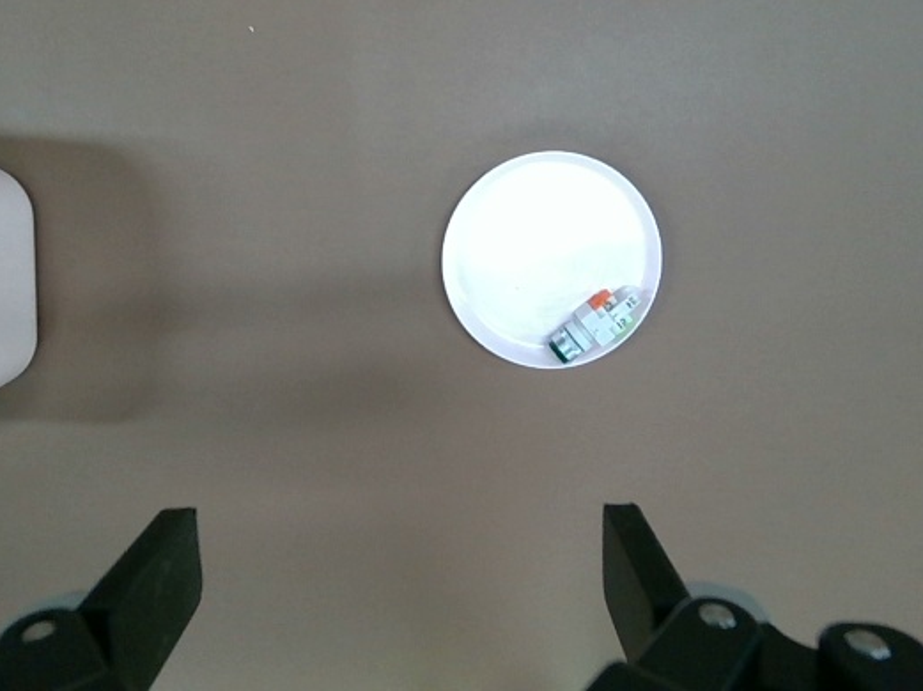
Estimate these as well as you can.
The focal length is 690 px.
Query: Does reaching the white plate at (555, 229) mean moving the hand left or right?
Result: right
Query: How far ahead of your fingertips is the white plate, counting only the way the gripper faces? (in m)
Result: 0.430
